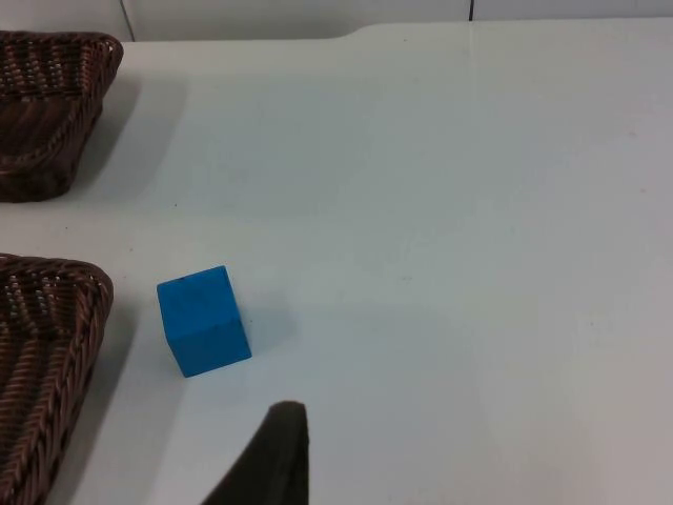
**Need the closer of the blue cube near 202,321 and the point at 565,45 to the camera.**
The blue cube near 202,321 is closest.

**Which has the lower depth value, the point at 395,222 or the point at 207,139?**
I'd say the point at 395,222.

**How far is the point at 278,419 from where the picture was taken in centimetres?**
10.6 cm from the camera.

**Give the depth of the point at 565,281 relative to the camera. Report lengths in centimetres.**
Around 47.7 cm.

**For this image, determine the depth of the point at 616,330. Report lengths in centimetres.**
Estimated at 44.6 cm.

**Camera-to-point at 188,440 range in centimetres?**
41.5 cm.

